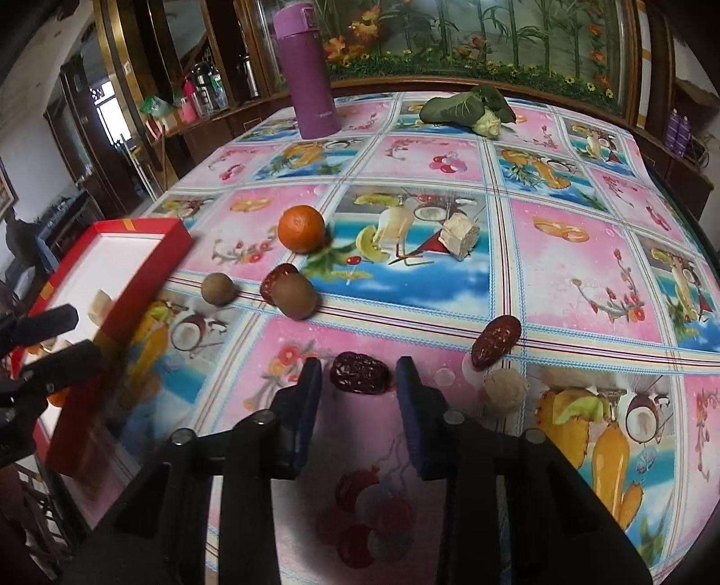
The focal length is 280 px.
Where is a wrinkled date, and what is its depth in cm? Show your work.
Location: (353, 372)
Opposite edges: (357, 392), (364, 354)
Size in the image = sqrt((364 - 357)**2 + (392 - 354)**2) = 39 px
True size ~ 1.8 cm
Depth = focal length * true size / size in the image = 280 * 1.8 / 39 = 12.9 cm
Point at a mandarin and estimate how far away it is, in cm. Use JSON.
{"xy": [301, 228], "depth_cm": 17.9}
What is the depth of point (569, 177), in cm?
22.7
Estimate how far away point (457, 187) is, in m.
0.22
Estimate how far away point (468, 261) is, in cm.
16.8
